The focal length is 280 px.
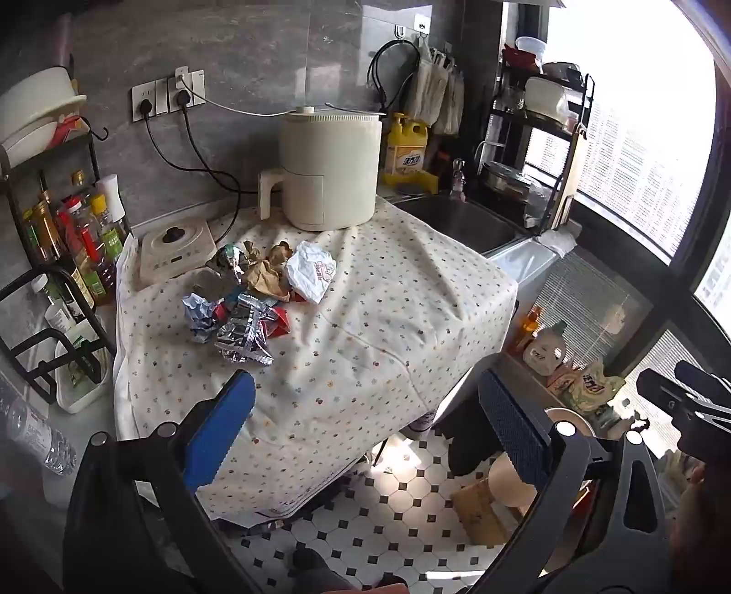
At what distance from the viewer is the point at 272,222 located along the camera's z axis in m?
0.604

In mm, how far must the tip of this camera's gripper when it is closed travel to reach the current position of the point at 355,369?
226

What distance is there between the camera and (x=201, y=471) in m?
0.064

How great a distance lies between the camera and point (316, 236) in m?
0.585

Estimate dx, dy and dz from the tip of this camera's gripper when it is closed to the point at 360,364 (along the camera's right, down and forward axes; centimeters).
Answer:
(-0.5, 5.8, 22.3)

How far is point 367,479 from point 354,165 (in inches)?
44.58

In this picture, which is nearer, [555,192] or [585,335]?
[555,192]

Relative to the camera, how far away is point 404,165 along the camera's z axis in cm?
83.0

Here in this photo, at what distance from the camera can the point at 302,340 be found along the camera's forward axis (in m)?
0.369

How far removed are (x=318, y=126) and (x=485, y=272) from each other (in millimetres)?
429

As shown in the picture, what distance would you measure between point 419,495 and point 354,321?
0.990m

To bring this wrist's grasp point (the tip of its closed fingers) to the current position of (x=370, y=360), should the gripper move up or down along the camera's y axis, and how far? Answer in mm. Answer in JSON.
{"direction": "down", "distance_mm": 53}

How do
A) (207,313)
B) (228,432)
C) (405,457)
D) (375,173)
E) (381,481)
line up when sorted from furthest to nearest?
(405,457), (381,481), (375,173), (207,313), (228,432)

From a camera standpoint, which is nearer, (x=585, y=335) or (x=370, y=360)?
(x=370, y=360)

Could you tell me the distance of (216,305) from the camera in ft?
1.157

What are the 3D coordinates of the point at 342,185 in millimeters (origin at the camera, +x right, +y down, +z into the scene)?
(-46, -216, 541)

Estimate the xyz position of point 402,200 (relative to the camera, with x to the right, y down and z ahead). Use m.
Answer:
(0.112, -0.273, 0.798)

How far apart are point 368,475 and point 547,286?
1.066m

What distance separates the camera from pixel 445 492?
94.5 centimetres

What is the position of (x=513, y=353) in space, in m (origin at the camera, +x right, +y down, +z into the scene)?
(0.637, 0.262, 1.064)

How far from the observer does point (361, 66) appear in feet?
1.991

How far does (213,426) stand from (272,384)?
259 millimetres

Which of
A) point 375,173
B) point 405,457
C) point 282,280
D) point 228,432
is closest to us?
point 228,432

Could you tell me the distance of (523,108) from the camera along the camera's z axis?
62.8 centimetres

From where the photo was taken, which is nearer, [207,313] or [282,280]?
[207,313]

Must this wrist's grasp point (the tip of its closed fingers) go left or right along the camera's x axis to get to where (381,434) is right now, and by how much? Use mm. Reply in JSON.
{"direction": "right", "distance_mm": 28}

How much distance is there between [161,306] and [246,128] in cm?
46.4
